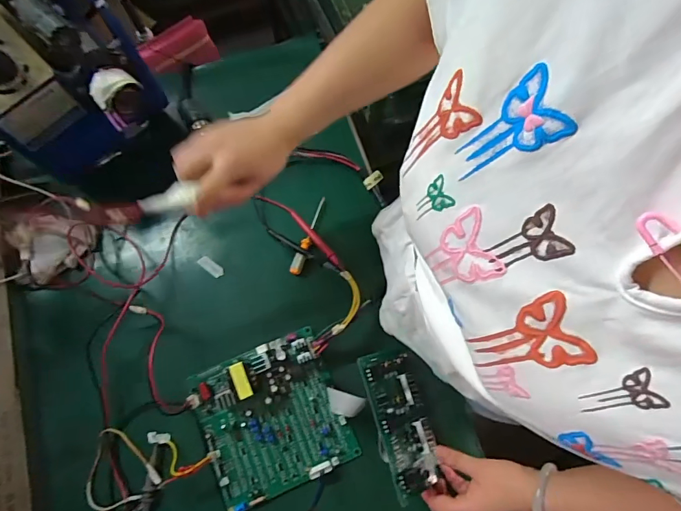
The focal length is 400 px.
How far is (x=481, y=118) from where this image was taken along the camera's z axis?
0.229 m

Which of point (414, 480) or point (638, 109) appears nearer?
point (638, 109)

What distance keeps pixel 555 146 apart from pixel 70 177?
661 millimetres

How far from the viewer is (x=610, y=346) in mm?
203

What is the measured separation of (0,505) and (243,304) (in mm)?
347

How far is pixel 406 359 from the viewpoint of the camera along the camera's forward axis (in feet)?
1.783

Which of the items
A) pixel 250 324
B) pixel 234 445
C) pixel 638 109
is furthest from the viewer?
pixel 250 324

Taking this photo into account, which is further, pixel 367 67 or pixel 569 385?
pixel 367 67

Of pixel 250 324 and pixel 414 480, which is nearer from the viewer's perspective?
pixel 414 480

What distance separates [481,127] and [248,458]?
479 millimetres

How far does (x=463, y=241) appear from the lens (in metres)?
0.250

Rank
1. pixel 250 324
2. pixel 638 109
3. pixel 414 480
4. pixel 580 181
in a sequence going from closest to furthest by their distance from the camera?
pixel 638 109 → pixel 580 181 → pixel 414 480 → pixel 250 324

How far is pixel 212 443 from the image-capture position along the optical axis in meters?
0.519

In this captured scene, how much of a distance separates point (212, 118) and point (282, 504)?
1.863 feet

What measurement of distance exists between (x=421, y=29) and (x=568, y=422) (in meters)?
0.360

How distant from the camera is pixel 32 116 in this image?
46.3cm

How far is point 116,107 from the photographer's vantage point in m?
0.480

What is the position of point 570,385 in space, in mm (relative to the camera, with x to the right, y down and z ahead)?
(124, 70, 219)

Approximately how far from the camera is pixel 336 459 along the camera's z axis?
20.36 inches

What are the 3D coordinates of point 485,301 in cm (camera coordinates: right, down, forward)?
(8.8, 2.8, 24.7)

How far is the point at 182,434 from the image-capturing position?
0.527 meters

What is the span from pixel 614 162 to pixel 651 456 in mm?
144

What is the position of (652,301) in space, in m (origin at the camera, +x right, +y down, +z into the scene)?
(0.141, 0.021, 0.184)
